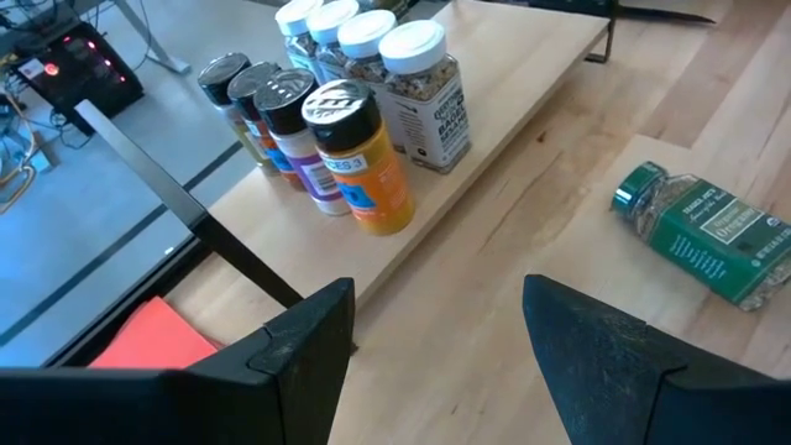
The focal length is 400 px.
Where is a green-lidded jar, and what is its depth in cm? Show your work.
Position in the image: (721, 239)
Opposite edges: (682, 268), (727, 193)
Apparent size = √((727 - 682)² + (268 - 193)²) = 87 px
Actual size ≈ 5.5 cm
Depth = focal length × actual size / apparent size = 400 × 5.5 / 87 = 25.3 cm
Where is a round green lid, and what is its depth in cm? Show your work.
Position in the image: (649, 172)
Opposite edges: (616, 209), (656, 165)
Apparent size = √((656 - 616)² + (209 - 165)²) = 59 px
Actual size ≈ 4.1 cm
Depth = focal length × actual size / apparent size = 400 × 4.1 / 59 = 27.8 cm
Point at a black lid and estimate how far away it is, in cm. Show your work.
Position in the image: (341, 116)
Opposite edges: (313, 129), (373, 98)
Apparent size = √((373 - 313)² + (129 - 98)²) = 68 px
Actual size ≈ 4.0 cm
Depth = focal length × actual size / apparent size = 400 × 4.0 / 68 = 23.5 cm
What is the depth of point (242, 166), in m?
1.84
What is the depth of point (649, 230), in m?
0.28
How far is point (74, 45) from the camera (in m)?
2.23
